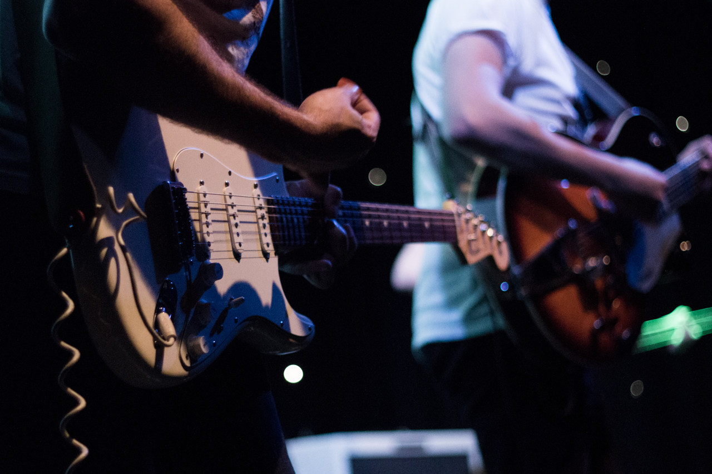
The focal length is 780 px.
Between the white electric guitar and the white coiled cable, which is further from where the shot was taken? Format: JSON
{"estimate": "white electric guitar"}
